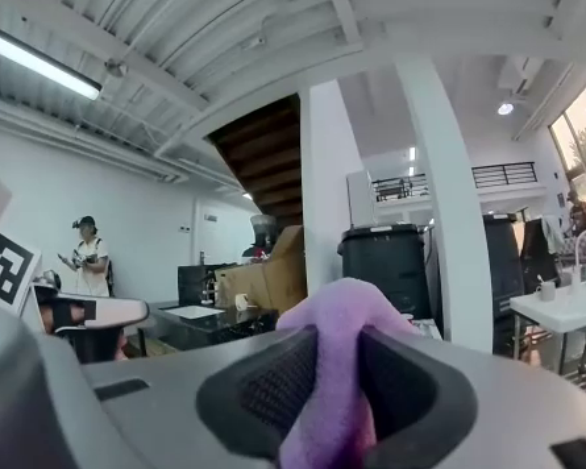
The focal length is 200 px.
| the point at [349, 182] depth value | 227 cm |
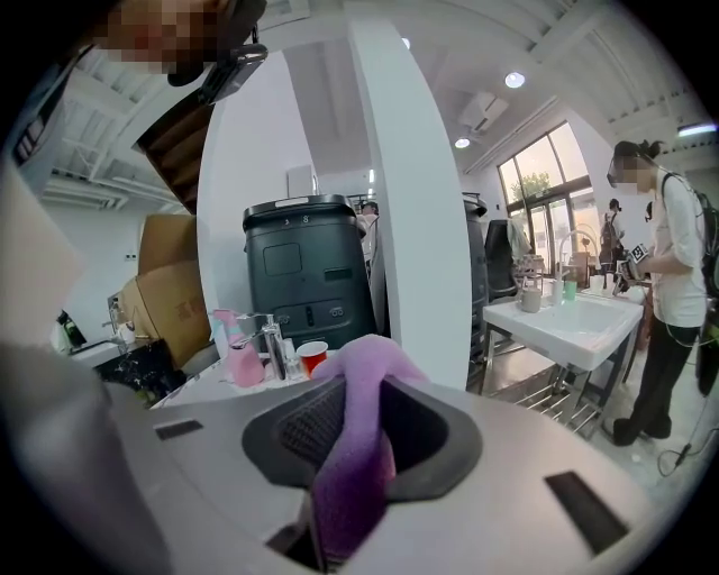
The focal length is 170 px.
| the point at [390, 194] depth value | 38 cm |
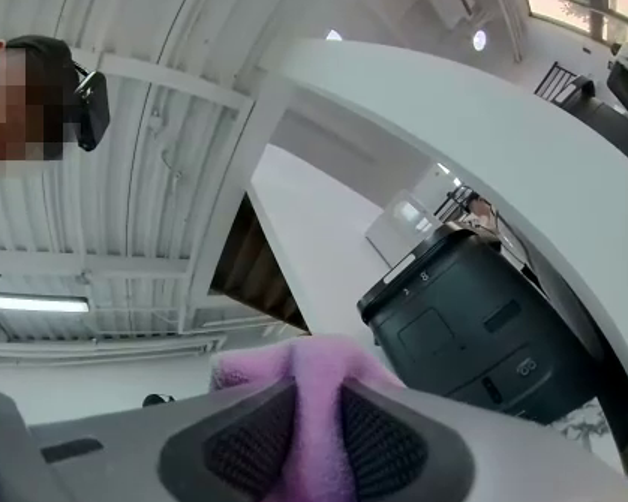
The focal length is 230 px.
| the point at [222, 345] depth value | 321 cm |
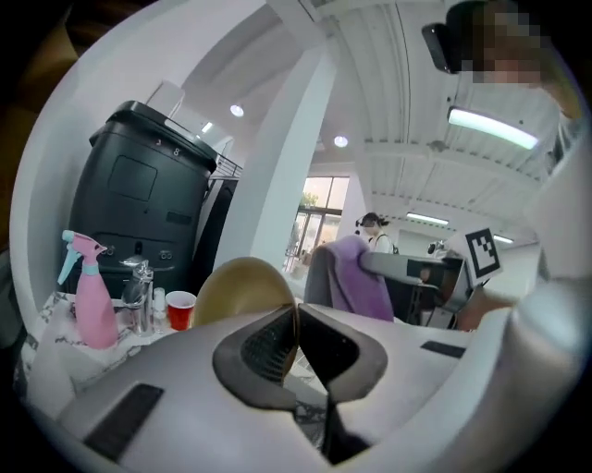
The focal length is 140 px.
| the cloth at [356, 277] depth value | 16 cm |
